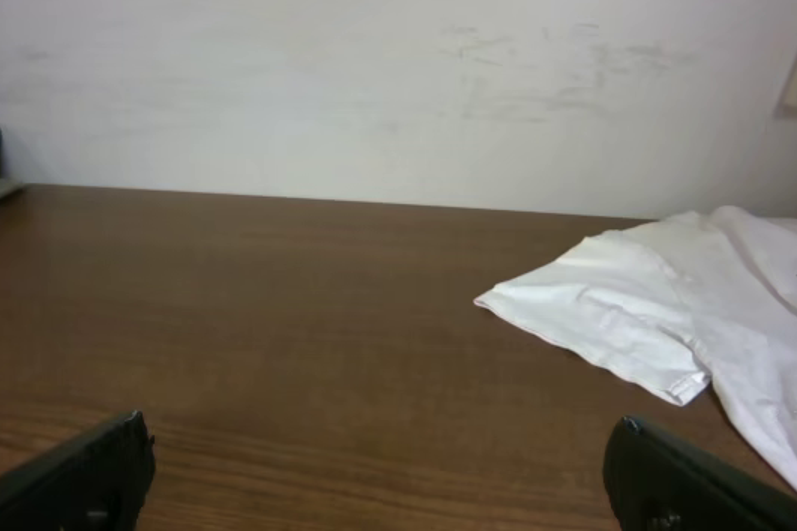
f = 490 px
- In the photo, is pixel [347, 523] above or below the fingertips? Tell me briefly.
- Pixel [347, 523] appears below the fingertips in the photo.
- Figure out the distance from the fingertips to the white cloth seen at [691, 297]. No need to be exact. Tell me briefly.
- approx 0.41 metres
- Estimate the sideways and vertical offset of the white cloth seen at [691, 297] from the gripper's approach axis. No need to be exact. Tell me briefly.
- Move 0.26 metres to the right and 0.13 metres down.
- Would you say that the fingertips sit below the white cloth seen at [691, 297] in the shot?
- Yes.
